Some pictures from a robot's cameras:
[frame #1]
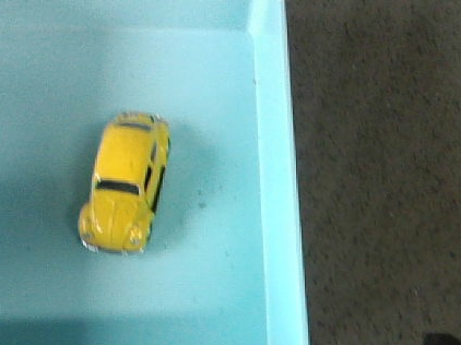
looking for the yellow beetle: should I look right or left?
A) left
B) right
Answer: A
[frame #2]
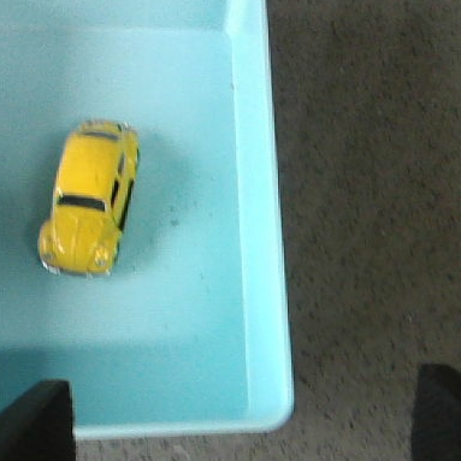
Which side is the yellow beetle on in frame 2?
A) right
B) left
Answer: B
